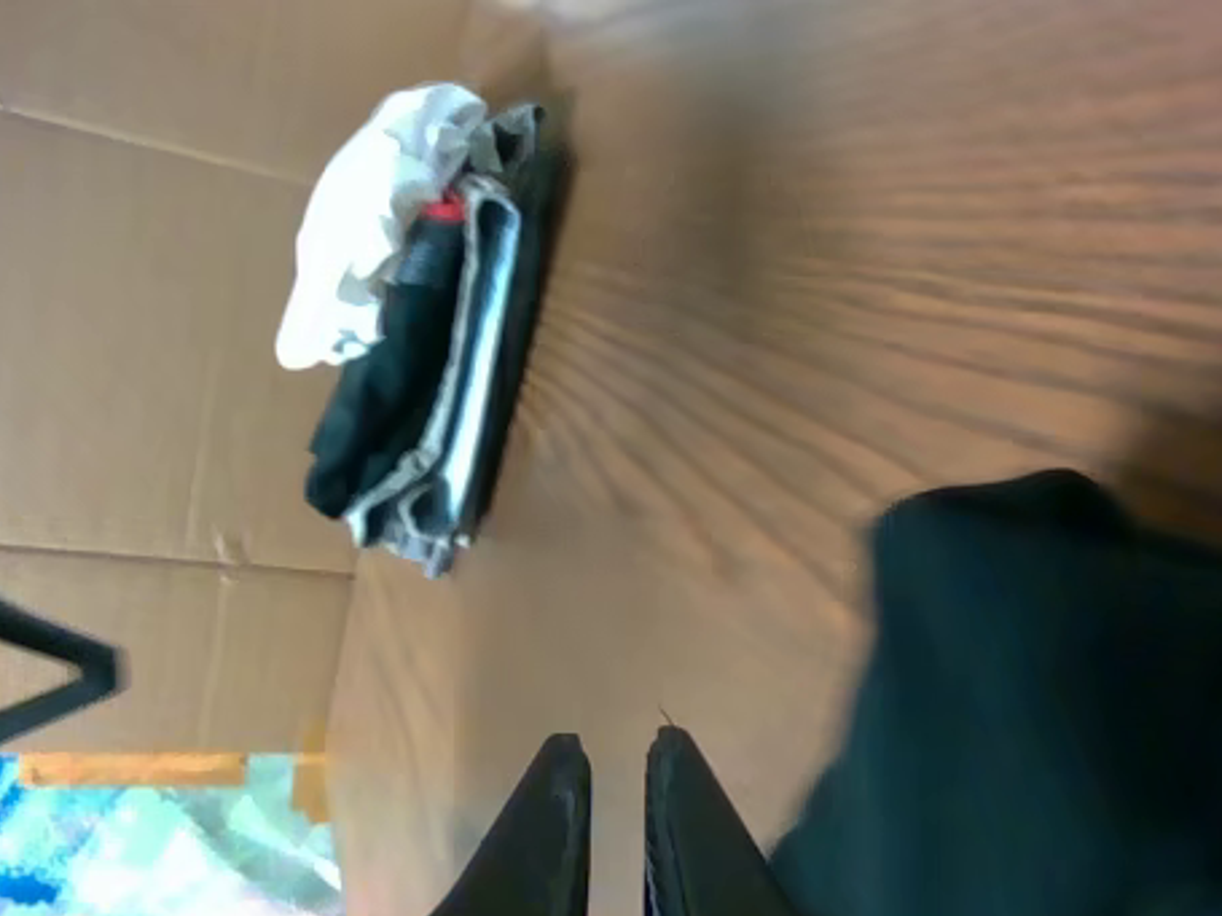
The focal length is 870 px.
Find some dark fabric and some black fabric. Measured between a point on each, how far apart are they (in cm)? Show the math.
Dark fabric: at (1153, 774), depth ≈ 10.0 cm
Black fabric: at (390, 380), depth ≈ 49.3 cm
Difference in the image plane ≈ 21.1 cm
Depth difference = 49.3 − 10.0 = 39.3 cm
Straight-line distance = √(difference in the image plane² + depth difference²) = √(21.1² + 39.3²) = 44.6 cm
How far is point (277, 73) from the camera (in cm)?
79.6
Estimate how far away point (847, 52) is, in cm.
24.4
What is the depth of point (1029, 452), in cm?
17.0
